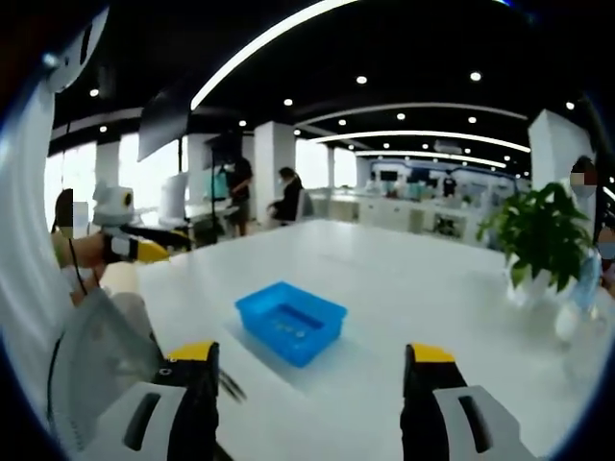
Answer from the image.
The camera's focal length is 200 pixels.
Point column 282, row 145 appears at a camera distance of 3.74m.
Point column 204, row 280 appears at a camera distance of 0.53m.
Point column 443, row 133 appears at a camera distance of 3.31m.
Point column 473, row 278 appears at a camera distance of 0.50m.
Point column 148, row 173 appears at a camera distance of 2.70m.
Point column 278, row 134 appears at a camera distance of 3.59m.
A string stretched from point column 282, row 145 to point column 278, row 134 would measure 0.25m.
